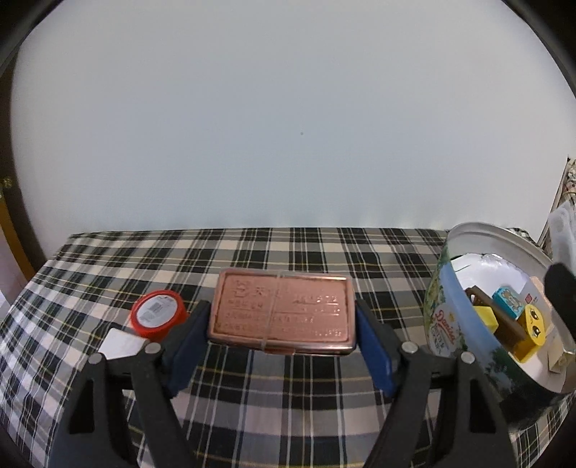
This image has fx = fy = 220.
The white card near (121, 344) to the flat copper-coloured metal case near (281, 310), how far (meters)?
0.14 metres
The red-lidded tub near (158, 313) to the tin near (450, 324), how far (meters)?
0.23 metres
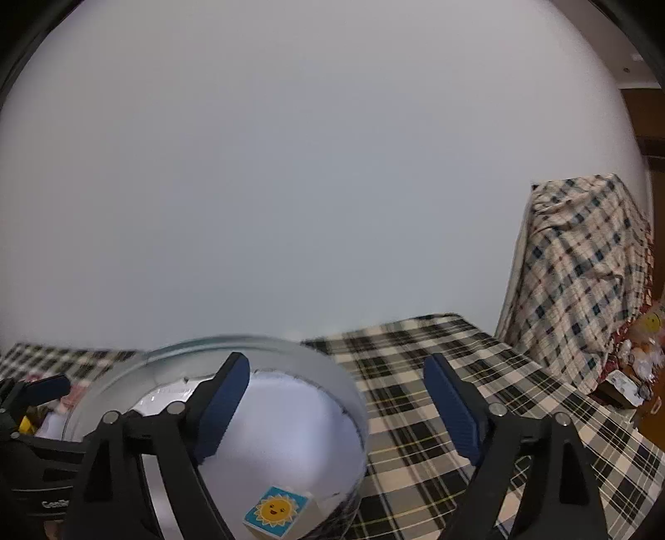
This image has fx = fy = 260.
The spot at (227, 214) to the spot at (294, 436), how far (meters)?
0.30 metres
The spot at (321, 495) to the spot at (269, 307), how far (meters)?
0.29 metres
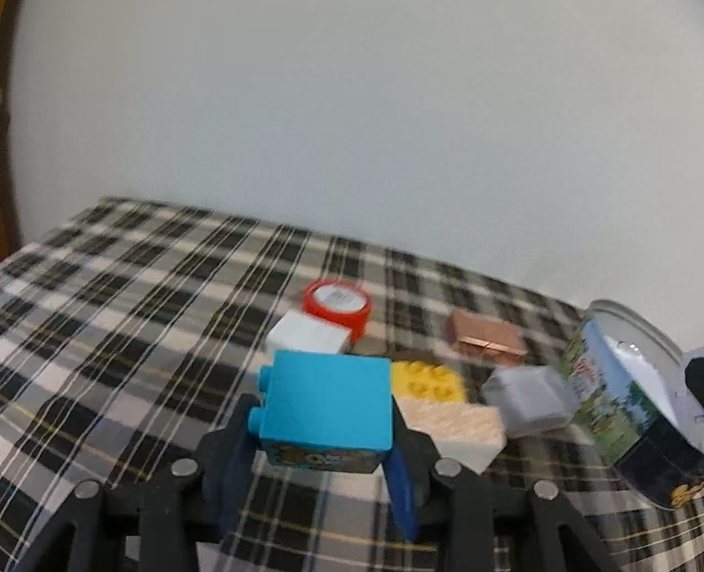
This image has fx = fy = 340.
The turquoise toy brick near (327, 402) to the spot at (170, 221), how far (meters)?
0.34 metres
The red tape roll near (339, 302) to the spot at (379, 172), how far (meters)?
0.22 metres
